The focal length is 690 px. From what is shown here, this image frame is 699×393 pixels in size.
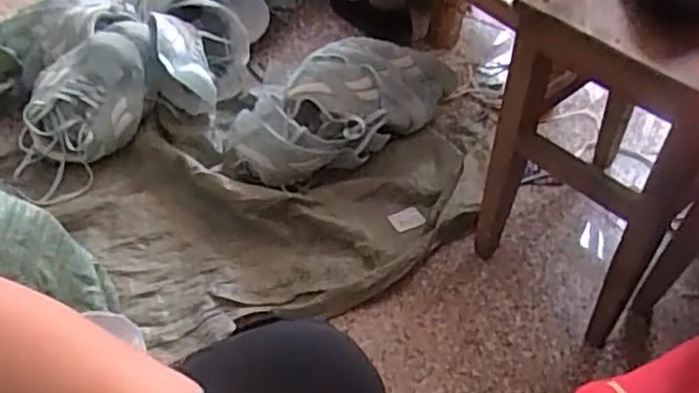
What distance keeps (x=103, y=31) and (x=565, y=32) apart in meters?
0.81

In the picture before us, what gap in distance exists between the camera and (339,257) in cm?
102.5

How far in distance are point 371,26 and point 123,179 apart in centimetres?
59.9

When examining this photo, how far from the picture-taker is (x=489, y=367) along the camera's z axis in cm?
89.8

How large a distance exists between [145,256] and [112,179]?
17.9 centimetres

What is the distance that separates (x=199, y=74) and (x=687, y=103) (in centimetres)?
75.4

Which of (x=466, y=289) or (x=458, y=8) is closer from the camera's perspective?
(x=466, y=289)

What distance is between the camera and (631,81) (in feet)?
2.18

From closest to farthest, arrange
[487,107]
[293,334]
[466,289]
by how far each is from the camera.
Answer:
[293,334] → [466,289] → [487,107]

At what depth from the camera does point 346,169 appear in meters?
1.11

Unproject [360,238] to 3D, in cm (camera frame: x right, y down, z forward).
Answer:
(1.6, 6.2, 102.2)

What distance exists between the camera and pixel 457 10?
4.191 feet

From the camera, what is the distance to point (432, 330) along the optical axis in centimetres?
93.9

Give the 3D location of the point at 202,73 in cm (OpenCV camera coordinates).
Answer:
(-24.5, -20.6, 115.7)

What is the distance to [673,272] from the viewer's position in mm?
866

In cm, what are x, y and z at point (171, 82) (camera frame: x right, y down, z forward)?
(-30.4, -19.4, 118.3)

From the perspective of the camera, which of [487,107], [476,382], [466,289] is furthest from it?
[487,107]

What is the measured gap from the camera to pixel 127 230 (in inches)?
41.92

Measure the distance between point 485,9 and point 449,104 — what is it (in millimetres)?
181

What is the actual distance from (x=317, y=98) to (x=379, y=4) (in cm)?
41.5

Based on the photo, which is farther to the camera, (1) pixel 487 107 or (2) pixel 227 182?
(1) pixel 487 107

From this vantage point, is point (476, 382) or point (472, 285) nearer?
point (476, 382)
